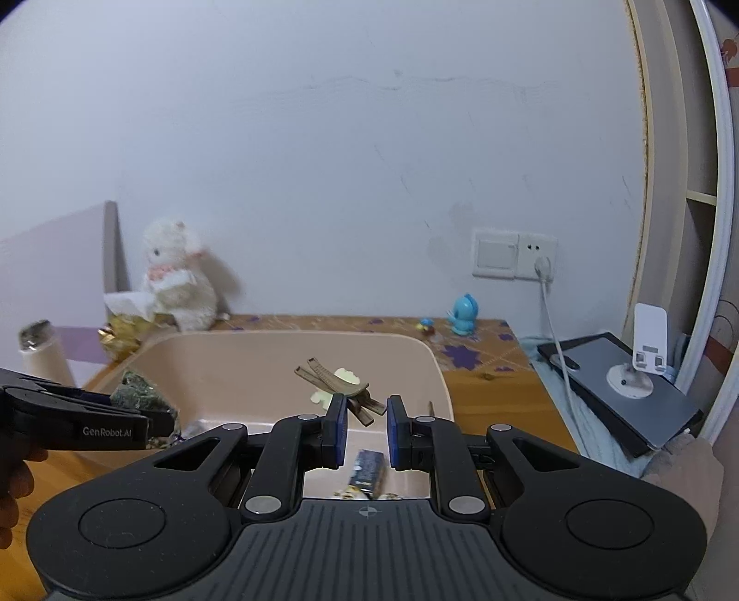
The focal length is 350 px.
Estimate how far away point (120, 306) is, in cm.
49.9
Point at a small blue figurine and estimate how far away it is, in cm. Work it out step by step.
Position in the image: (463, 315)
Opposite edges: (457, 333), (467, 293)
Size in the image = sqrt((467 - 457)^2 + (333 - 293)^2) = 41 px
Actual size ≈ 7.3 cm
Distance from the camera = focal length * actual size / size in the image = 350 * 7.3 / 41 = 62.3 cm
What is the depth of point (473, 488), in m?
0.062
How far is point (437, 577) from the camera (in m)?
0.040
